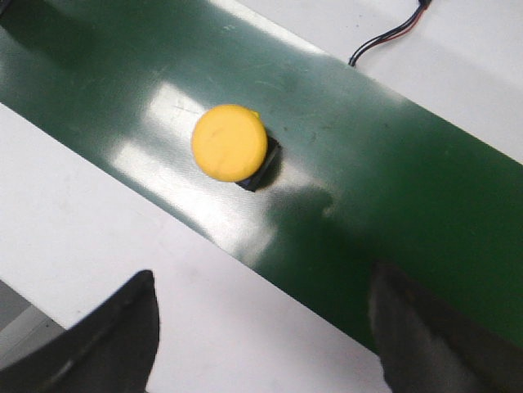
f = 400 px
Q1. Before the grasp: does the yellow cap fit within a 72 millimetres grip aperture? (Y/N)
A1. Y

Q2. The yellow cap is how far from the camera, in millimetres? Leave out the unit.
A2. 197

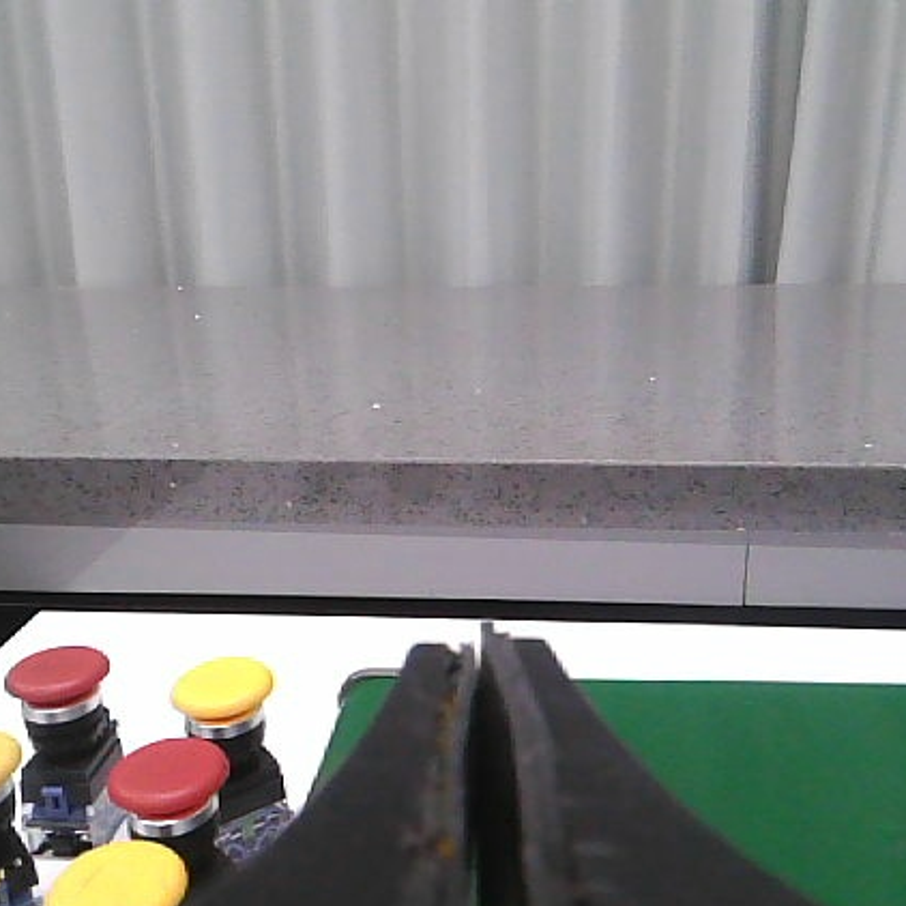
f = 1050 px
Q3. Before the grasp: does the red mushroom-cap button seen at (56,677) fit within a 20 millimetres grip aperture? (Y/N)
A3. N

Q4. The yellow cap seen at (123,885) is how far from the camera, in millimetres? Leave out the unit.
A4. 296

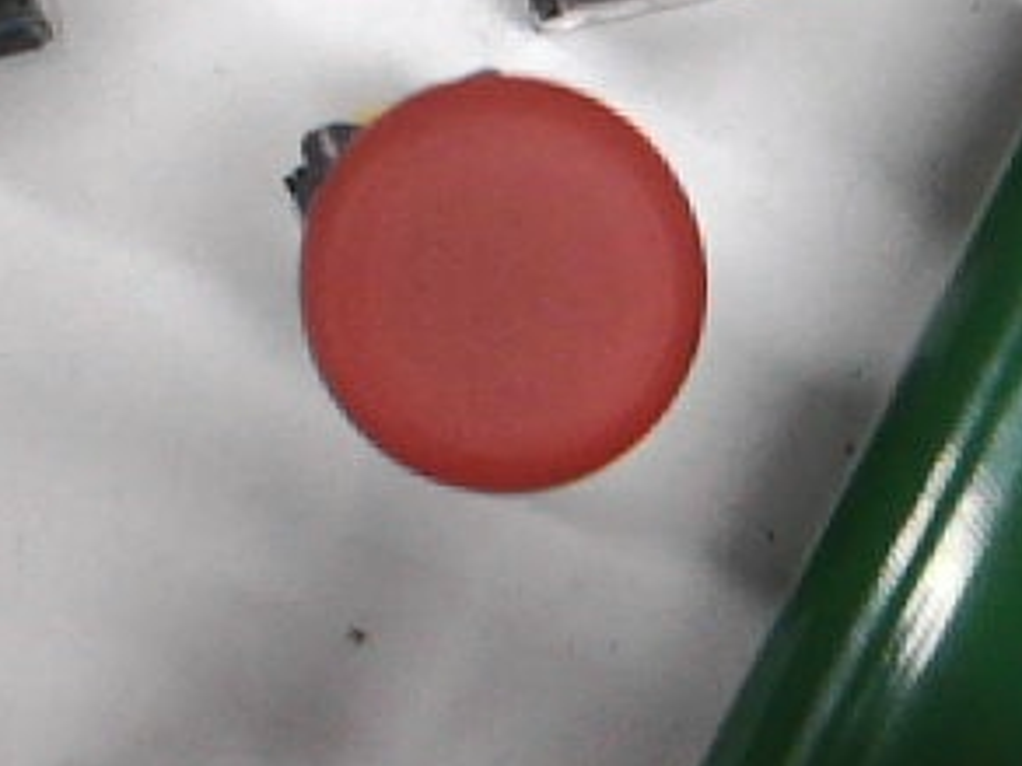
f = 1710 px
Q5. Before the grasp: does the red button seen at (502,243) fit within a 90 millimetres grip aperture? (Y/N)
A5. Y

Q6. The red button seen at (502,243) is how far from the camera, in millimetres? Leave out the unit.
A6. 159

